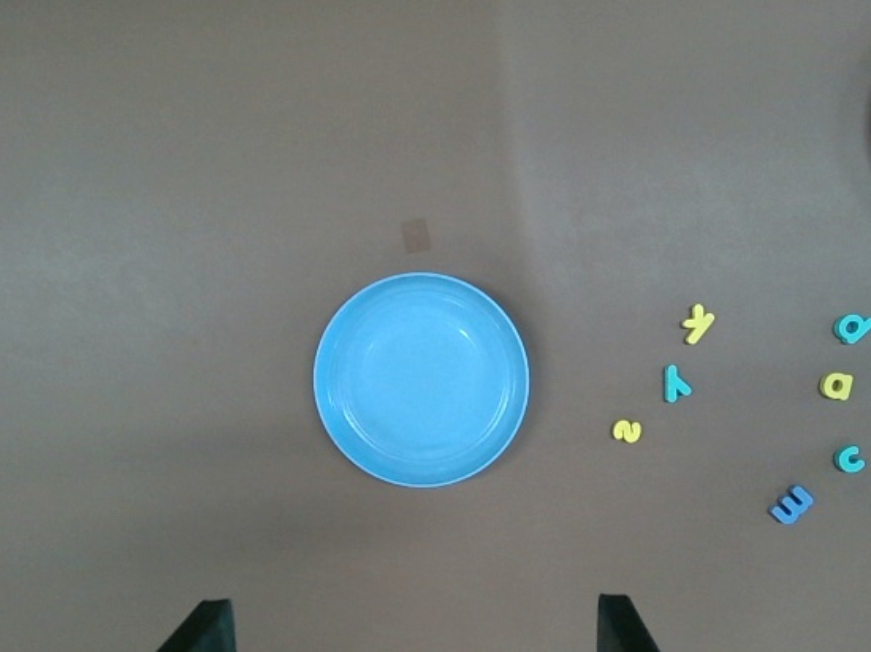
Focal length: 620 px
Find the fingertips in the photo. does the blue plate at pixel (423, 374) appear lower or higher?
Higher.
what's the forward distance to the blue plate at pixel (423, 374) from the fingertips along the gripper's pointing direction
~16.5 inches.
